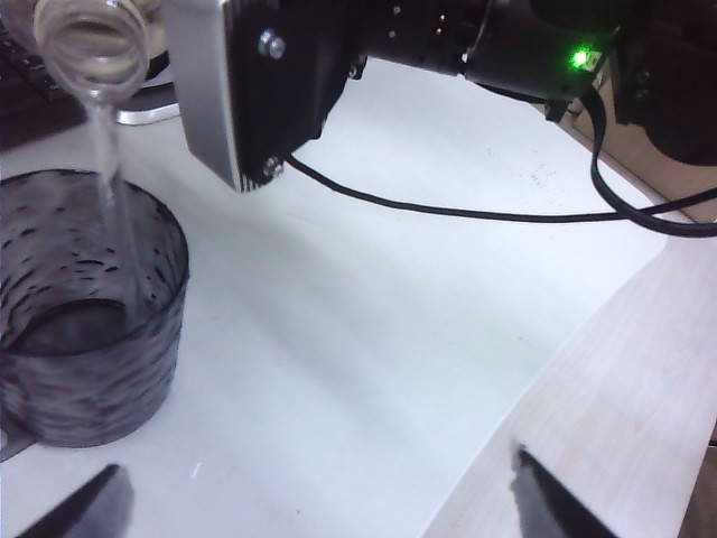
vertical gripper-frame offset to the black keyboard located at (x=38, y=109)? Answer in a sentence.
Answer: Move 18 mm up.
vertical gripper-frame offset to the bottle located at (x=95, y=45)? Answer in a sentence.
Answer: Move 65 mm up.
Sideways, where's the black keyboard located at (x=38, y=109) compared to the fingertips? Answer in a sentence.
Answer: That's 184 mm to the left.
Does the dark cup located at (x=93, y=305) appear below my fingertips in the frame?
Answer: No.
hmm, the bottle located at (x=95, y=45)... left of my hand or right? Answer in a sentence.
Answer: I'd say left.
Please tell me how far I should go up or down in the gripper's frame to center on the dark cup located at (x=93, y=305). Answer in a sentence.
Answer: Shift 63 mm down.
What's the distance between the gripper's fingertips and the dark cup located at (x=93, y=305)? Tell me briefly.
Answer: 212 mm in a straight line.
